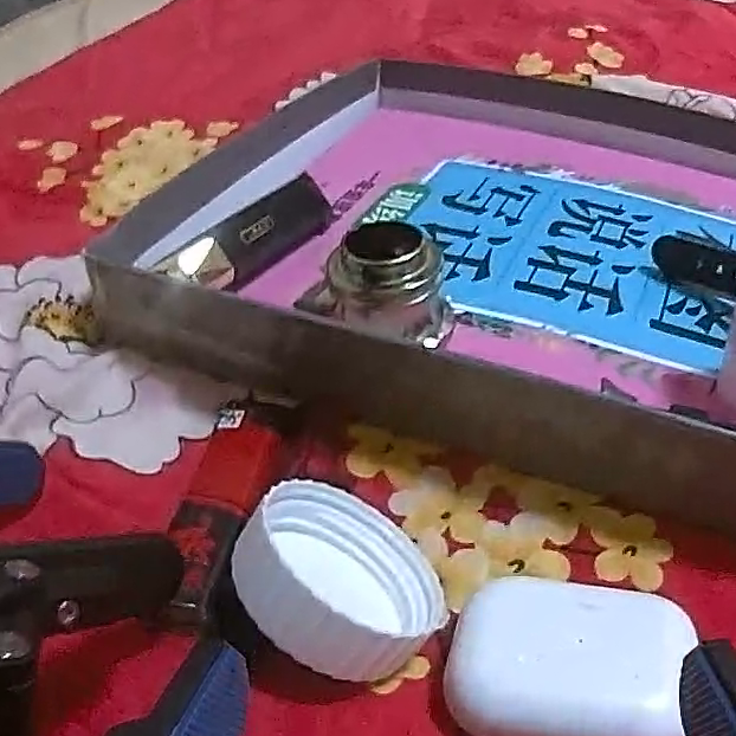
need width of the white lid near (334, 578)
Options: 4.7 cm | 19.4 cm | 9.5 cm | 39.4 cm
4.7 cm
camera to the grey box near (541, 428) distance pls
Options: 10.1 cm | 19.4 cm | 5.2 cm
19.4 cm
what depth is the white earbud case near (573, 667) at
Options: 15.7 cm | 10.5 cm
15.7 cm
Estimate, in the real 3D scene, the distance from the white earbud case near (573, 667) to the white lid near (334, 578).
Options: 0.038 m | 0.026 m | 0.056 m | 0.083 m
0.056 m
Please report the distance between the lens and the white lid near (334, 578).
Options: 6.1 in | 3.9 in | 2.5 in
6.1 in
